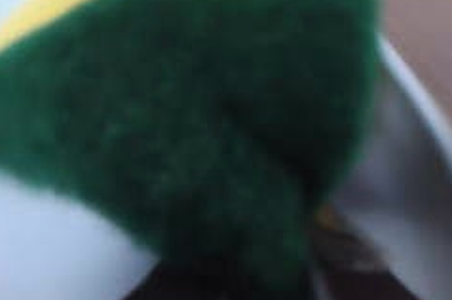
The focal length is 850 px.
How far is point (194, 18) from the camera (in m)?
0.109
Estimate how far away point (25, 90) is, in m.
0.112
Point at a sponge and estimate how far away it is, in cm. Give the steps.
Pixel: (190, 103)
Opposite edges: (49, 17), (354, 153)
Span in the image = sqrt((354 - 49)**2 + (153 - 17)**2) = 334 px
Actual span ~ 4.5 cm
Distance = focal length * actual span / span in the image = 850 * 4.5 / 334 = 11.5 cm
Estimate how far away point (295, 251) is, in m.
0.106
